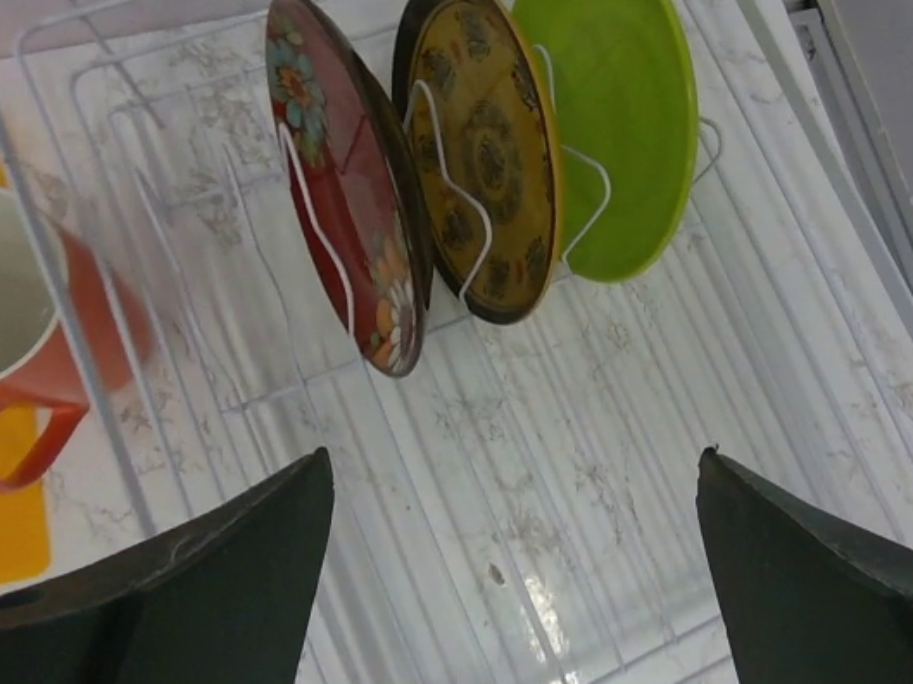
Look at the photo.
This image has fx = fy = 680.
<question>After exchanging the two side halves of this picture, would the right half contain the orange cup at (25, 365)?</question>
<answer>Yes.</answer>
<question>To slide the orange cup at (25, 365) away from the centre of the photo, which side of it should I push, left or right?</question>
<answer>Right.</answer>
